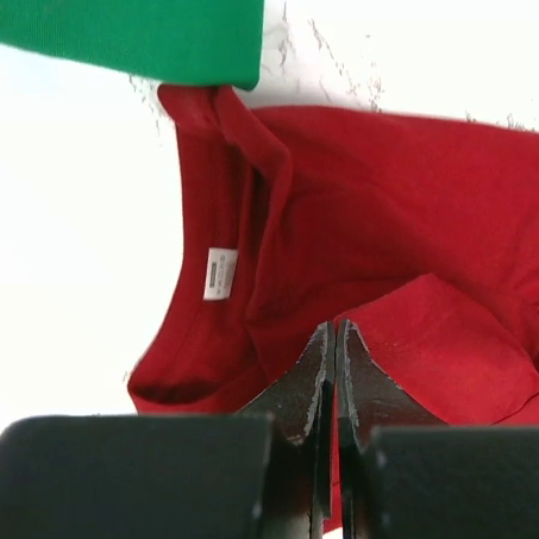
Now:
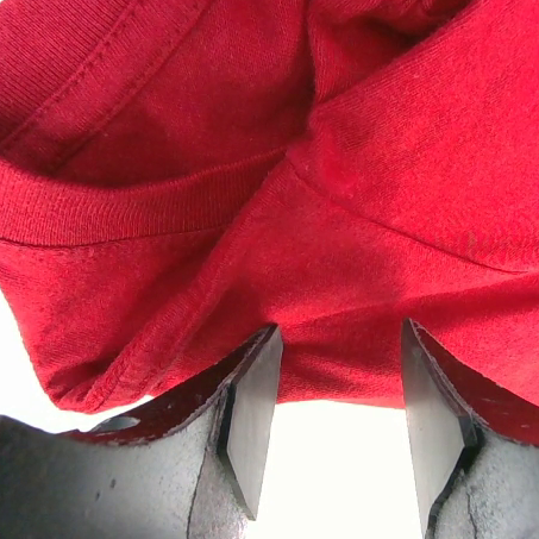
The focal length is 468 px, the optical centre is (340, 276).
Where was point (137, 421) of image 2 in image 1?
on the gripper
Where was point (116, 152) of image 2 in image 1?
[193, 393]
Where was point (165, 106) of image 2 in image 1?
[209, 370]
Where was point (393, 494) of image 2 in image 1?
out of view
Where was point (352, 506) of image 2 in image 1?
out of view
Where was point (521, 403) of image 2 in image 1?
on the gripper
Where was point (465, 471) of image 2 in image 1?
on the gripper
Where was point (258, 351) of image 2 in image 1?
on the gripper
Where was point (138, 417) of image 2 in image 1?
on the gripper
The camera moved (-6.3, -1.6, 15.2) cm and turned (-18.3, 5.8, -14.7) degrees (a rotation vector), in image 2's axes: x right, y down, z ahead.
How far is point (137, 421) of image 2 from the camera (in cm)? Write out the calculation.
Same point in image 1: it moves with the camera, so can't triangulate
Depth ≈ 7.5 cm
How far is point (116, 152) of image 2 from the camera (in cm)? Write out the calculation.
Same point in image 1: (193, 393)
Lens distortion: small
Without the rotation = (193, 393) rotated by (18.3, -5.8, 14.7) degrees = (135, 196)
Parallax in y = 196 − 152 = 44 px
Pixels from centre = 196 − 276 = -80 px
Depth = (focal length × move down − pixels from centre × move ahead) ÷ parallax = (468 × (-1.6) − (-80) × 15.2) ÷ 44 = (-748.8 − (-1216)) ÷ 44 = 467.2 ÷ 44 = 10.6 cm
